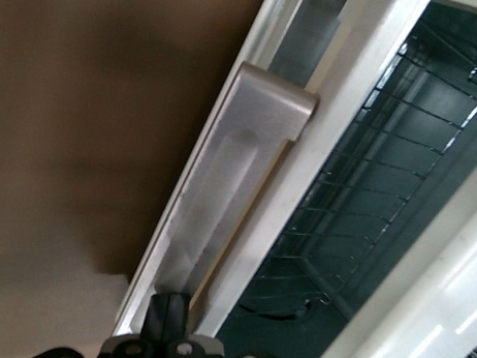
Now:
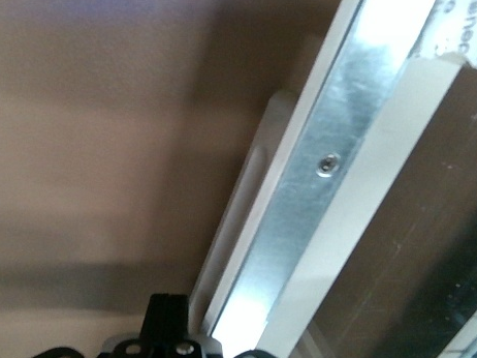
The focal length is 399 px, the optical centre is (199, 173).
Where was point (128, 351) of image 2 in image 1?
on the gripper
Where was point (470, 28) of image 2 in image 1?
out of view
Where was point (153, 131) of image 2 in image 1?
out of view
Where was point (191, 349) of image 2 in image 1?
on the gripper
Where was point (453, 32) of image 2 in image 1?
out of view
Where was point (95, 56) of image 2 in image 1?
out of view
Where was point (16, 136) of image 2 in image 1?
out of view
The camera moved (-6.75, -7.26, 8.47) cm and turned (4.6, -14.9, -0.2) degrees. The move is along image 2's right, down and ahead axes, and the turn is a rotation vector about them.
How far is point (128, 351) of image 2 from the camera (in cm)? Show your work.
In image 1: it moves with the camera, so can't triangulate
Depth by eye ~ 10.6 cm
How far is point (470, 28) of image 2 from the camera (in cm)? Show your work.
In image 1: out of view, so can't triangulate
Depth by eye ~ 9.9 cm
